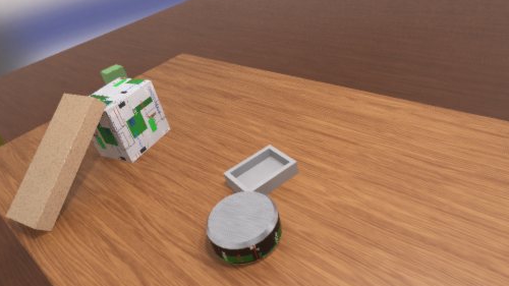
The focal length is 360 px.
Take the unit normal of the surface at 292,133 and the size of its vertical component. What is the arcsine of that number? 90°
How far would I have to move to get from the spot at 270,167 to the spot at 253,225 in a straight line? 0.133 meters
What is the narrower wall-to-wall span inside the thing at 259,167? 0.048 meters
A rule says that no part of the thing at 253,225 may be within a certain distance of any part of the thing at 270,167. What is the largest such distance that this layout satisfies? 0.005 meters
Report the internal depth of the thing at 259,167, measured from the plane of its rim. 0.015 meters
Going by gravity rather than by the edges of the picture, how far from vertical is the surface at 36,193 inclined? 56°
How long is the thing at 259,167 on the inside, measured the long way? 0.071 meters
